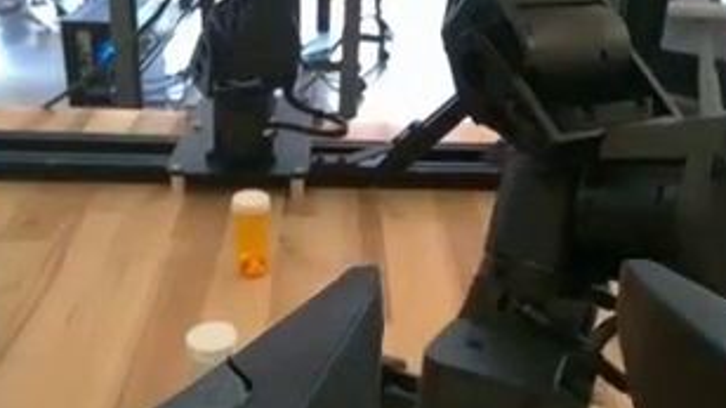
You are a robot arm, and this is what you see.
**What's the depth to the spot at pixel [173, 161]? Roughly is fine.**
72 centimetres

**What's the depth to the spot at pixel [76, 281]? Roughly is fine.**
58 centimetres

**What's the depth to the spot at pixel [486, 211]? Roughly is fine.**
71 centimetres

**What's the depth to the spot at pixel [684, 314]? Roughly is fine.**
8 centimetres

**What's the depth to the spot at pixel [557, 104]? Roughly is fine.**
32 centimetres

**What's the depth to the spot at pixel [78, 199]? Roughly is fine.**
70 centimetres

